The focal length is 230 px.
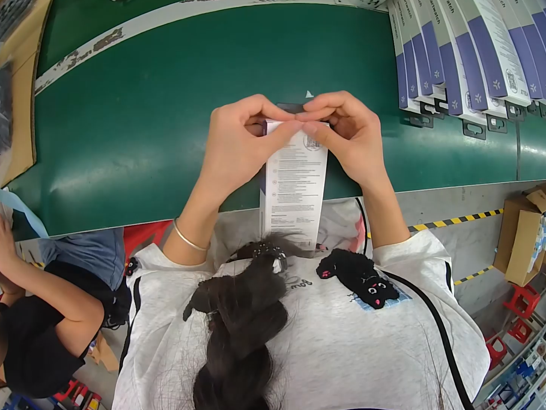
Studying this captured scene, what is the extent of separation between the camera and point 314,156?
0.846 feet

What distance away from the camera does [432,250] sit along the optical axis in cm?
30.4

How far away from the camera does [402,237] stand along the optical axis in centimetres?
29.4

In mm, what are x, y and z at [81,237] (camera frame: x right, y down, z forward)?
(-538, 84, 482)

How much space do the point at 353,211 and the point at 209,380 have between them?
0.407 metres

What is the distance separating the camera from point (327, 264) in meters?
0.235

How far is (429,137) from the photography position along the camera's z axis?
0.297 metres

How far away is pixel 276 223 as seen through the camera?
0.963ft

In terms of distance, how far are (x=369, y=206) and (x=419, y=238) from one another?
11.3 centimetres

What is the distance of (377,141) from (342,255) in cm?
13.1

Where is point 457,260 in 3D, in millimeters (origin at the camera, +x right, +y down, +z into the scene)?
(1312, 368, 1207)

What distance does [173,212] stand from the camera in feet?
0.979

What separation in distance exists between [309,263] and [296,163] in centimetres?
11.4

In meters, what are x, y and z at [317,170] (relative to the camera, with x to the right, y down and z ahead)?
(0.052, -0.040, 0.265)

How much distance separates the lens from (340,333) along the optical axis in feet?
0.519

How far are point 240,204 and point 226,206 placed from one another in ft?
0.067

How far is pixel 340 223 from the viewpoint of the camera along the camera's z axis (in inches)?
16.01

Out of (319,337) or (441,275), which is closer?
(319,337)

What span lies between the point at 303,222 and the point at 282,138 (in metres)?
0.119
